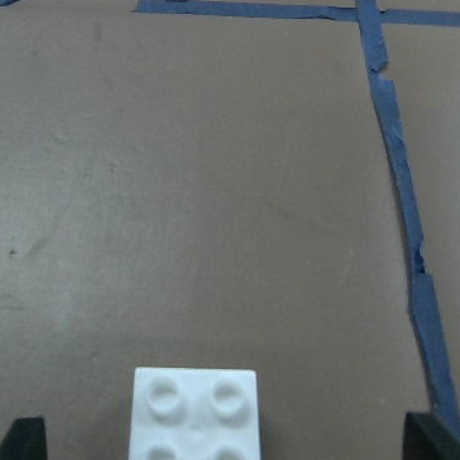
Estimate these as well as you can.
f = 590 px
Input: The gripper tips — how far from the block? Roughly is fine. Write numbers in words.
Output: Two centimetres.
